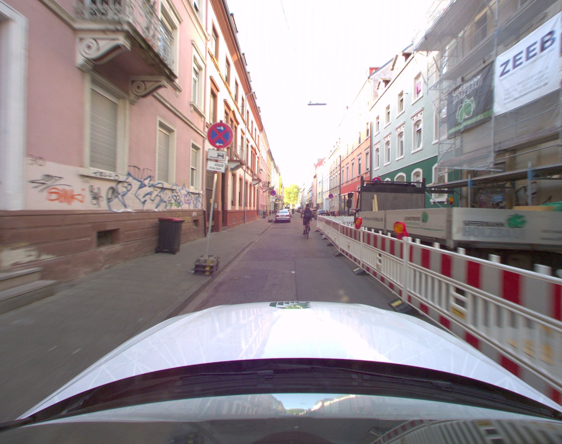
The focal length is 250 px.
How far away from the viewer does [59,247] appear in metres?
4.36

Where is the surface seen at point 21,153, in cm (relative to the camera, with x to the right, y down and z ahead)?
(-381, -101, 368)

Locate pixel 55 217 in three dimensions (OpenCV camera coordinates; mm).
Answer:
(-3774, -89, 4242)

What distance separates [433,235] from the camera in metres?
4.36

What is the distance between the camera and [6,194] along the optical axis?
363 cm

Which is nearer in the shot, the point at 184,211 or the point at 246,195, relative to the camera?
the point at 184,211

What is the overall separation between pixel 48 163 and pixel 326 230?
9916 millimetres

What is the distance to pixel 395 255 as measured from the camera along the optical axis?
163 inches

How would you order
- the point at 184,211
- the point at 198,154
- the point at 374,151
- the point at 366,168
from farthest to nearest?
the point at 366,168 > the point at 374,151 > the point at 198,154 > the point at 184,211

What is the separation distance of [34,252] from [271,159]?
48.3 metres

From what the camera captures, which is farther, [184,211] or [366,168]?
[366,168]

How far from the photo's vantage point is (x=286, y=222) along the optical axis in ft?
91.6

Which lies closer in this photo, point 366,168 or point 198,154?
point 198,154

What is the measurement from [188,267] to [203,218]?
5.76m

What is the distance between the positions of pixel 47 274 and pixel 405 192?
10180 mm

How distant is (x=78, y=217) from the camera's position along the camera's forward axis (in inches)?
185

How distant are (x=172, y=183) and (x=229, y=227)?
26.0ft

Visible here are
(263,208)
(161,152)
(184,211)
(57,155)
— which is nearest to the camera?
(57,155)

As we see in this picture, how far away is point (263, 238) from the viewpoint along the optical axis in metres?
12.9

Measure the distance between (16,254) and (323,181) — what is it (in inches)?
2200

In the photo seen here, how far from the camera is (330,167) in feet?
155

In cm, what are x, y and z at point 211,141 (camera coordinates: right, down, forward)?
(-153, -178, 546)

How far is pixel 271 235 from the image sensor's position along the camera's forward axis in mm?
14071
